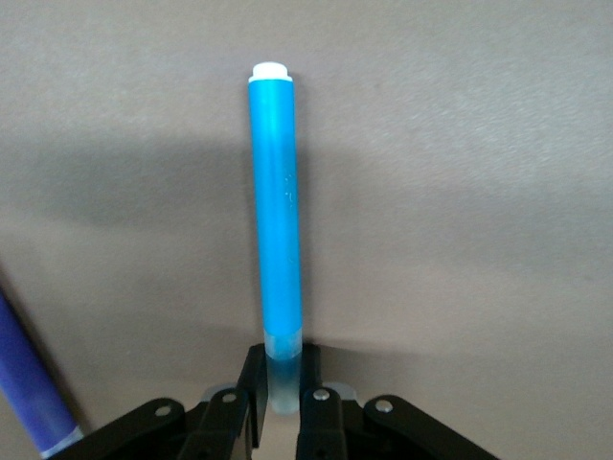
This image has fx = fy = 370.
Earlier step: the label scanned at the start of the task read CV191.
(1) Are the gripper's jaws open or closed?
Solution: Nearly closed, around an object
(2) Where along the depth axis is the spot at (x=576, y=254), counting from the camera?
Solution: 142 mm
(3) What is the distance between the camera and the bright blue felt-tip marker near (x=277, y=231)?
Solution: 130 mm
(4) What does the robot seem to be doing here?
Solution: It seems to be picking up or handling a marker on a plain surface.
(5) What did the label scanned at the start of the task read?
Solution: The label read CV191.
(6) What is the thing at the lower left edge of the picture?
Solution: It is a dark blue-purple, pen-like object, only partly in view.
